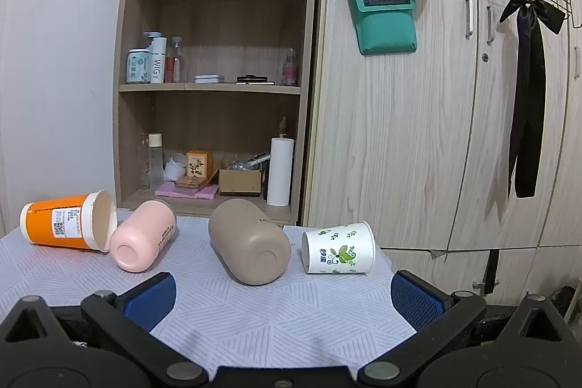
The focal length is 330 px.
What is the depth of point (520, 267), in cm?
85.3
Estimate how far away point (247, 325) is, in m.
0.308
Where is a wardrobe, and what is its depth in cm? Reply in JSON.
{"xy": [443, 113], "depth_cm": 70.4}
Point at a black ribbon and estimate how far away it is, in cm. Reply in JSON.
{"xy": [526, 104], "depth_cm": 59.0}
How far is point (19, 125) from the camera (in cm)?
109.1
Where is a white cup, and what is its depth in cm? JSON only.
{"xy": [339, 254], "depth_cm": 39.5}
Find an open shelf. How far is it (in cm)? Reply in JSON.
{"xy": [214, 88], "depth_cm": 75.9}
